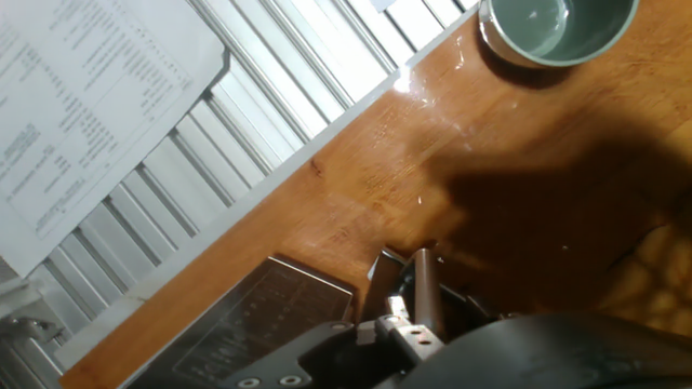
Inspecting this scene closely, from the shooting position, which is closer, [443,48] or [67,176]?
[443,48]

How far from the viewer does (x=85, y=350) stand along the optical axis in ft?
1.544

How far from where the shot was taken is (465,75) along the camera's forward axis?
38.5cm

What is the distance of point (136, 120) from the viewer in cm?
42.4

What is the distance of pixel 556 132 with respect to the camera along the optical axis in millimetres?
383

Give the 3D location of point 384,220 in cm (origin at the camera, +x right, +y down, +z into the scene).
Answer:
(2.7, 2.1, 41.2)

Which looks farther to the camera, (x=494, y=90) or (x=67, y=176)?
(x=67, y=176)

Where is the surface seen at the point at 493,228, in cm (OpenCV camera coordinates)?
(11.5, 2.6, 40.1)

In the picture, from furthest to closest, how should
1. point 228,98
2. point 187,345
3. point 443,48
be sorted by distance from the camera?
point 228,98, point 443,48, point 187,345

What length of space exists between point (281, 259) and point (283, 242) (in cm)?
2.7

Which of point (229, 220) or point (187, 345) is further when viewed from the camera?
point (229, 220)

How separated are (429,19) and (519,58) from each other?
4.29 inches

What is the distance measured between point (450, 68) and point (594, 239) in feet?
0.584

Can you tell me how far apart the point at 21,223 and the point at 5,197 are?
0.089ft

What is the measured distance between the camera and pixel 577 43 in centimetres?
33.6

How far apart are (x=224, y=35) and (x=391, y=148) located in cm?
16.7

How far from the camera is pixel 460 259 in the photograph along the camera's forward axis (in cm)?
40.9

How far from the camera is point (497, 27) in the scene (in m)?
0.282

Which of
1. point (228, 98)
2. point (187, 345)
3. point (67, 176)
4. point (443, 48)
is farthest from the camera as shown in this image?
point (67, 176)

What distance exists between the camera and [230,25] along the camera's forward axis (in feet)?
1.321

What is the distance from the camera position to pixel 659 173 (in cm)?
37.8

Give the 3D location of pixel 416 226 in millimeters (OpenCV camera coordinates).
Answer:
(54, 25, 409)

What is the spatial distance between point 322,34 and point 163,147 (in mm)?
169
